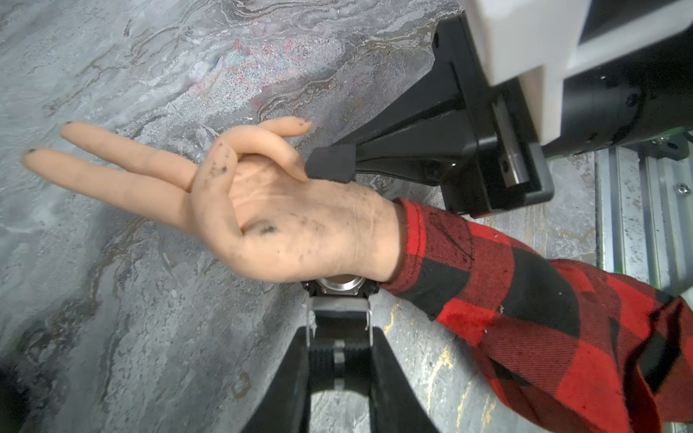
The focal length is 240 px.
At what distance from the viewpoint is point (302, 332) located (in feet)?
0.29

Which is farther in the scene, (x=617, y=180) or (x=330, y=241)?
(x=617, y=180)

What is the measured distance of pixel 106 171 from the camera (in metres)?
0.11

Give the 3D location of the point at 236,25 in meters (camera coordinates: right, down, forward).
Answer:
(-0.110, -0.176, 0.255)

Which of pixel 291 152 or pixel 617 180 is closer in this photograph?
pixel 291 152

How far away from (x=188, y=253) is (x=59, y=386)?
0.10 metres

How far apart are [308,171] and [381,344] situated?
72 millimetres

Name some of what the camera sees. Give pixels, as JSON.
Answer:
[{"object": "watch", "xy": [339, 287]}]

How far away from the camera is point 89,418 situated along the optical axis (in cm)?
15.0

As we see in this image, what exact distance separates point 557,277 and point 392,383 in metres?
0.12

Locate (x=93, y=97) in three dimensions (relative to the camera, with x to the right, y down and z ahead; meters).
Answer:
(-0.222, -0.089, 0.216)

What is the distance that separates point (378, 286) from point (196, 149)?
186 millimetres

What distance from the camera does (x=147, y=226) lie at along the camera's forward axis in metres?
0.19

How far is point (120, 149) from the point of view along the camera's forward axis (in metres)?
0.11

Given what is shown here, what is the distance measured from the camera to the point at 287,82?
0.779ft

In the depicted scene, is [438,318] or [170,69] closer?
[438,318]

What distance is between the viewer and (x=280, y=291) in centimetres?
18.0

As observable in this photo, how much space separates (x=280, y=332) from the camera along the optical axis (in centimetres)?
17.2
